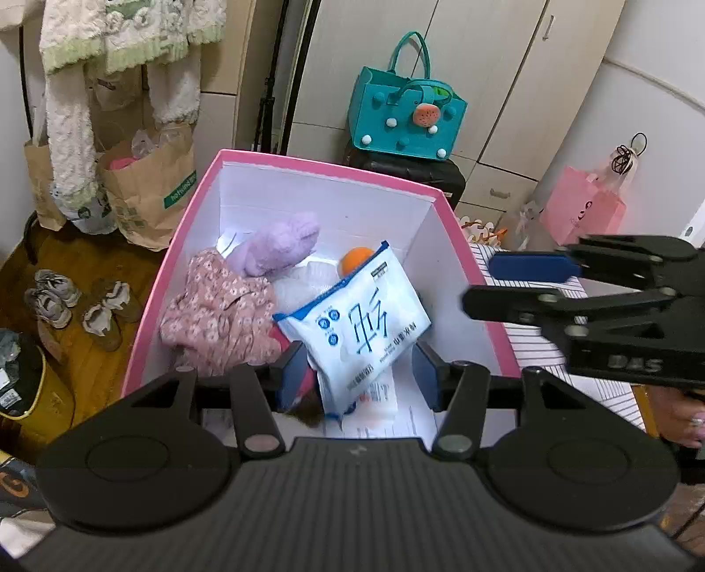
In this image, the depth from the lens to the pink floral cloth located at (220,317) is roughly 0.16 metres.
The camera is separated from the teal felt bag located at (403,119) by 0.77 metres.
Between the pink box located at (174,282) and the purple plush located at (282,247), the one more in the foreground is the pink box.
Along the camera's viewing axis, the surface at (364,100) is 0.72 metres out.
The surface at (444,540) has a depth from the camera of 0.03 metres.
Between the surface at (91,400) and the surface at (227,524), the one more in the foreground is the surface at (227,524).
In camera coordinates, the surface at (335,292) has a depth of 0.22 metres.
